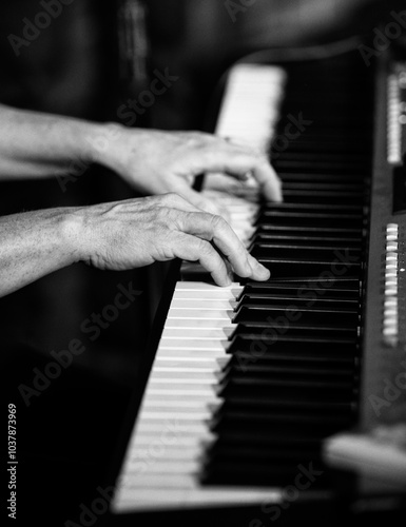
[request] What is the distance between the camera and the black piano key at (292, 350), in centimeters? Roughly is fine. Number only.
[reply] 87
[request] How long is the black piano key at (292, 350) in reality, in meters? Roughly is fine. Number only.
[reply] 0.09
